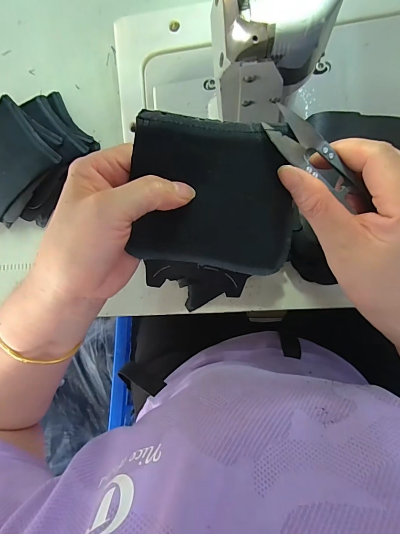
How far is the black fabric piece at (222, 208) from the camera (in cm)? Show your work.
Edges: (131, 227), (293, 227)
Physical span ~ 10.3 cm
Span in the image = 293 - 131 = 162 px
Focal length ~ 310 px
Depth = focal length * physical span / span in the image = 310 * 10.3 / 162 = 19.7 cm
